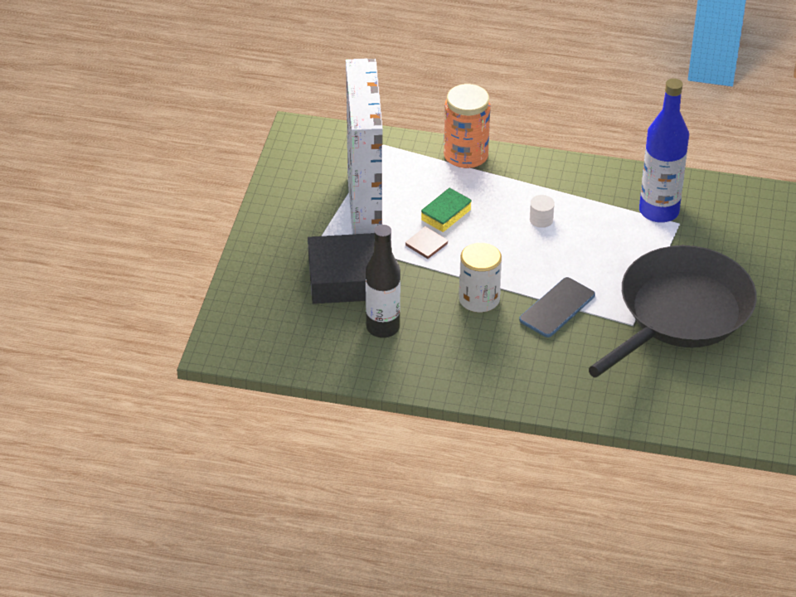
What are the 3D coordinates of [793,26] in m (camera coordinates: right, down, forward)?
(1.072, -0.738, 5.854)

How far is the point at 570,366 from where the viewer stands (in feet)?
12.372

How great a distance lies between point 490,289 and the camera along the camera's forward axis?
150.60 inches

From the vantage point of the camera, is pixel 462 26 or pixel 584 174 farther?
pixel 462 26

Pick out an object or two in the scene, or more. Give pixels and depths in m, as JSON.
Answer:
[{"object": "box", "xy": [339, 267], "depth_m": 3.868}, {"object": "bottle", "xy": [383, 286], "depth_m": 3.730}]

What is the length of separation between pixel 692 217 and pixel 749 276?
0.747 feet

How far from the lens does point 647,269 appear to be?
12.829 feet

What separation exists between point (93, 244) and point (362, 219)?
4.786 ft

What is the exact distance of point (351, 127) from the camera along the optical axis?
3.800 metres

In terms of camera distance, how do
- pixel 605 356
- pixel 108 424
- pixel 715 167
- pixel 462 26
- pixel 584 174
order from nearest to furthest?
pixel 605 356, pixel 584 174, pixel 108 424, pixel 715 167, pixel 462 26

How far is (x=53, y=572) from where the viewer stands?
450.8 cm

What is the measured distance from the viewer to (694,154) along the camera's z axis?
547.1cm

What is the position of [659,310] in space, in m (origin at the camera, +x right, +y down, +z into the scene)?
(0.467, 0.021, 3.860)

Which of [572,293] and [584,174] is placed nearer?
[572,293]

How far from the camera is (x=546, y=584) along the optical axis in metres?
4.490

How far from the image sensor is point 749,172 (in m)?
5.422

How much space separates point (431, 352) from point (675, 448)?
463 mm

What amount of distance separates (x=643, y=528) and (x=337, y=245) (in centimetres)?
110.4
